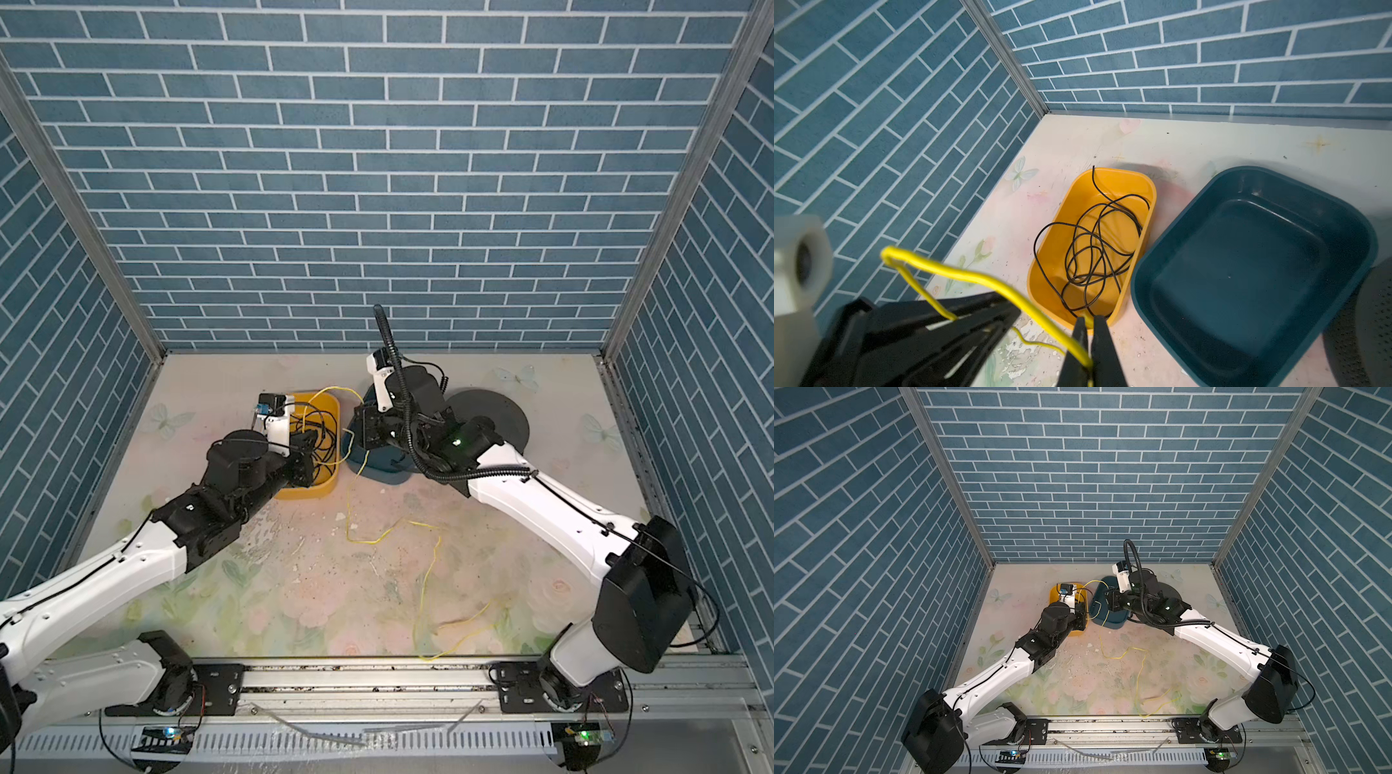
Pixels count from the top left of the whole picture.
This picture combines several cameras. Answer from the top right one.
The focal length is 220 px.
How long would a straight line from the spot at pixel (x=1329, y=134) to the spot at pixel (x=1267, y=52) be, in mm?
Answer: 154 millimeters
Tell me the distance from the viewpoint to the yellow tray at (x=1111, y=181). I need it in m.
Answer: 0.420 meters
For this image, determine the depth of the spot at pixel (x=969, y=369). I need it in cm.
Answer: 13.9 centimeters
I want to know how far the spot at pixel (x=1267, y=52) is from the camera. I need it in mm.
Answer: 340 millimeters
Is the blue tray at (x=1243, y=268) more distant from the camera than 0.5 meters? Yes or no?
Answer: No
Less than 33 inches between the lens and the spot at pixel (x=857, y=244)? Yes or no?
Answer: Yes
